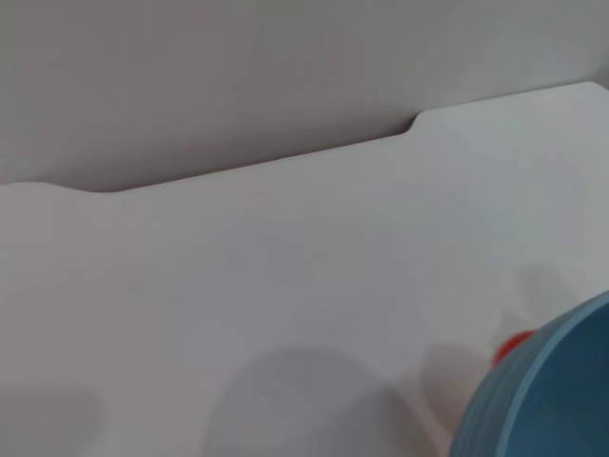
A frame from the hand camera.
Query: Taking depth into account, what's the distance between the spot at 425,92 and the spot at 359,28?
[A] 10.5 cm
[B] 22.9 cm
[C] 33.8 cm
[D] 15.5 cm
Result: D
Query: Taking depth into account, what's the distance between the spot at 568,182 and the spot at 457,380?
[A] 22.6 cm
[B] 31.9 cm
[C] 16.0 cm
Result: B
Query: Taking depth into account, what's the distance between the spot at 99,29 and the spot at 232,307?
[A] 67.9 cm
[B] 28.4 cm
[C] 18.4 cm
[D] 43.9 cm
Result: C
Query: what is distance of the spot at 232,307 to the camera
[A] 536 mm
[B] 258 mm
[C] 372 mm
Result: C
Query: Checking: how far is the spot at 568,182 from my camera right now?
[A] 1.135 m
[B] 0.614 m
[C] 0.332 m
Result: B
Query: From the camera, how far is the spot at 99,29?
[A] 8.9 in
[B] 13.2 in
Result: B
